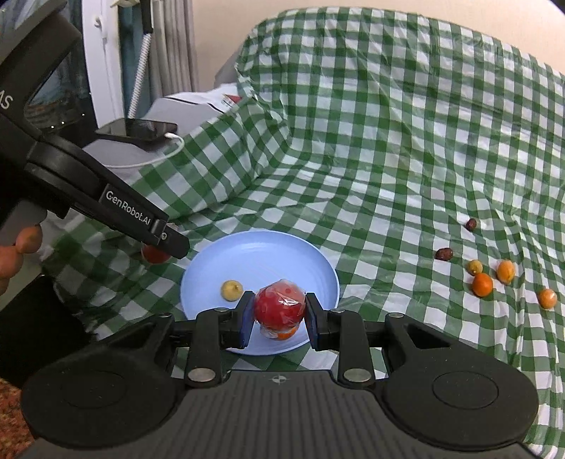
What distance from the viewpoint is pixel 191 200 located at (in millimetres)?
397

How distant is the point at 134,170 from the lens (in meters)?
0.334

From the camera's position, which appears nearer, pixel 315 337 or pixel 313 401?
pixel 313 401

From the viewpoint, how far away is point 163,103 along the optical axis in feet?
1.577

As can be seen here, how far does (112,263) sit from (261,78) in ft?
1.948

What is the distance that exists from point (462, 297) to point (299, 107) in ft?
1.827

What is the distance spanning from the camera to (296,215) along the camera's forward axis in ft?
1.532

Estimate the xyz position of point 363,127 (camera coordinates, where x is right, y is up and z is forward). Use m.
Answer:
(0.200, 0.259, 0.577)

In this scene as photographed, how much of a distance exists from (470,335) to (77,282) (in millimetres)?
504

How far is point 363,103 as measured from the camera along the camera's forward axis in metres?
0.559

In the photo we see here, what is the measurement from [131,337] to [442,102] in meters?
0.695

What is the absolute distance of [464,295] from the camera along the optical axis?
323 mm

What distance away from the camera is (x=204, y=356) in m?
0.066

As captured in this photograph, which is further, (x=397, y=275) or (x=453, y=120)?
(x=453, y=120)

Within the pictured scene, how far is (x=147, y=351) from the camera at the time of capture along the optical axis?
0.064 m

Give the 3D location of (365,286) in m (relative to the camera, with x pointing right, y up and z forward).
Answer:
(0.115, -0.069, 0.342)

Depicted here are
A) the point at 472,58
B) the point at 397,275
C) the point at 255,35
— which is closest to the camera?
the point at 397,275

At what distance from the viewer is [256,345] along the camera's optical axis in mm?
278

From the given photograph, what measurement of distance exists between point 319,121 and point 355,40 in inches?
9.60

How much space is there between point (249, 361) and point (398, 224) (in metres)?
0.352

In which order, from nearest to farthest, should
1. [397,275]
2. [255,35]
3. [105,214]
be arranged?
[105,214], [397,275], [255,35]

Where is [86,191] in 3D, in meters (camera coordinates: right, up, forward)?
(-0.080, 0.018, 0.086)

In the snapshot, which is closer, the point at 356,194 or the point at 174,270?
the point at 174,270
